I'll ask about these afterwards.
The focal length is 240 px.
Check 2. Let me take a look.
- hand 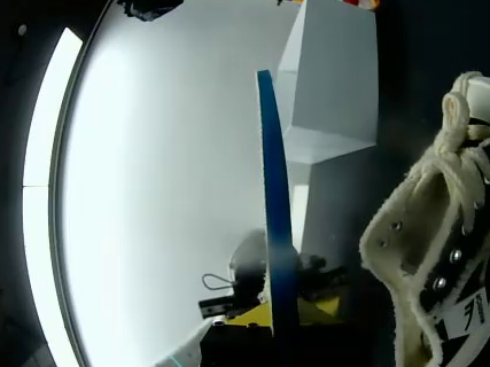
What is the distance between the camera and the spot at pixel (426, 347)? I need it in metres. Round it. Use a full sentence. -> The camera sees the spot at pixel (426, 347) at a depth of 0.13 meters.
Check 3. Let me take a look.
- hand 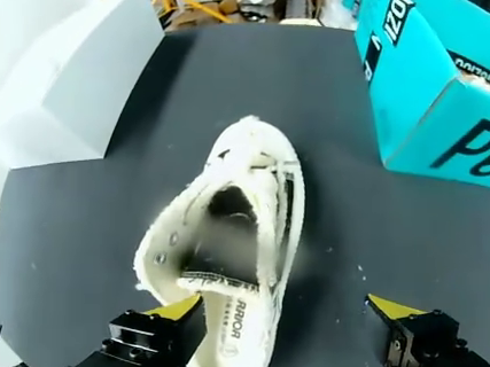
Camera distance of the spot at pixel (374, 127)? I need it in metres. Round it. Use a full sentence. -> From the lens, the spot at pixel (374, 127) is about 0.27 meters away.
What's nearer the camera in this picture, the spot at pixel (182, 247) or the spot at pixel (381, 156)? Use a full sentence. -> For the spot at pixel (182, 247) versus the spot at pixel (381, 156), closer to the camera is the spot at pixel (182, 247).
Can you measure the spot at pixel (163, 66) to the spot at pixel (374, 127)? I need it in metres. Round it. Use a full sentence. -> A string stretched from the spot at pixel (163, 66) to the spot at pixel (374, 127) would measure 0.35 meters.
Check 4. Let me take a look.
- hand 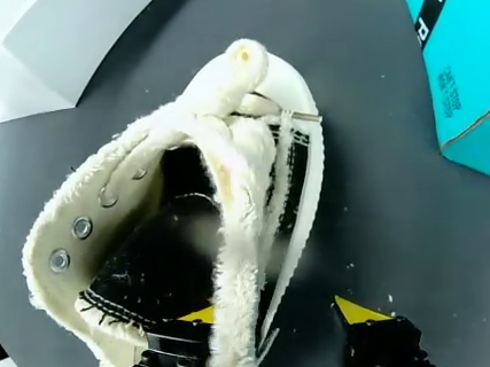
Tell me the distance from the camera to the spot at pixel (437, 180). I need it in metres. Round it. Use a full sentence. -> The range from the camera to the spot at pixel (437, 180) is 0.14 meters.
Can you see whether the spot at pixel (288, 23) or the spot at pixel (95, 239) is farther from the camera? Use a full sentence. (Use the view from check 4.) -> Depth comparison of the spot at pixel (288, 23) and the spot at pixel (95, 239): the farther is the spot at pixel (288, 23).
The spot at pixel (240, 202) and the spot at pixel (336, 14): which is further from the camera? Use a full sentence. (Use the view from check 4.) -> For the spot at pixel (240, 202) versus the spot at pixel (336, 14), the deeper object is the spot at pixel (336, 14).
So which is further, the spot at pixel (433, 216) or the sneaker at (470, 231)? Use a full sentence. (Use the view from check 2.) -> Of the spot at pixel (433, 216) and the sneaker at (470, 231), the camera is farther from the spot at pixel (433, 216).
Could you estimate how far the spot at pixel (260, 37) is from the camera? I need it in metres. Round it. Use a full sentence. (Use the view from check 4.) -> The camera depth at the spot at pixel (260, 37) is 0.21 meters.
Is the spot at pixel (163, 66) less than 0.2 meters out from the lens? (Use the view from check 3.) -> no
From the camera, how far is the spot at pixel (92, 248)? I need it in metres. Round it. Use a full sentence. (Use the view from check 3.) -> In camera coordinates, the spot at pixel (92, 248) has a depth of 0.26 meters.
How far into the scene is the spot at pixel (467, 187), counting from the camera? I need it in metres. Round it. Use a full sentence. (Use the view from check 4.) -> The camera is separated from the spot at pixel (467, 187) by 0.13 meters.
